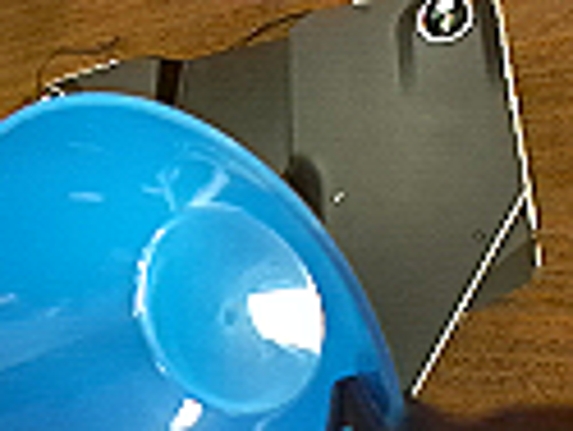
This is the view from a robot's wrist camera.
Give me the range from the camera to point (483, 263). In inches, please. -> 14.1 in
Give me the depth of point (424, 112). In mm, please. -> 419 mm
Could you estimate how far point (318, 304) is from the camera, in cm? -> 14.9 cm
